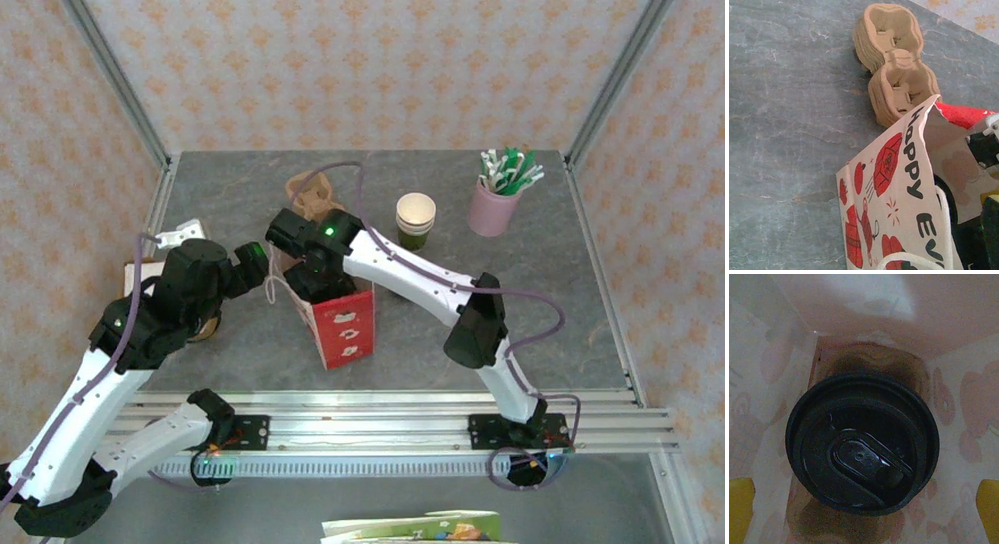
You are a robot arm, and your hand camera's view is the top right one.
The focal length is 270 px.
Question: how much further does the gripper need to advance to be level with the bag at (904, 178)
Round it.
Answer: 9 centimetres

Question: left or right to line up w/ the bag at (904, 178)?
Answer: Right

